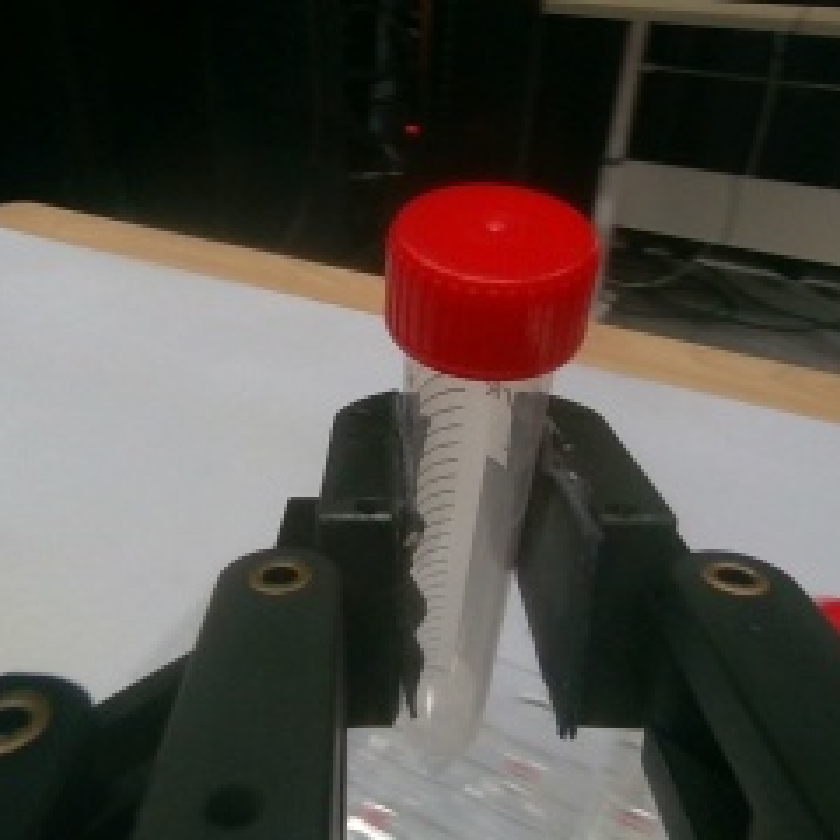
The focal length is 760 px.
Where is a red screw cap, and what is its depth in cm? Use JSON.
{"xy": [491, 281], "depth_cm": 5.9}
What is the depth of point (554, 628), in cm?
8.4
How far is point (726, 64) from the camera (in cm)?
166.6
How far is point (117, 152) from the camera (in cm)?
160.8
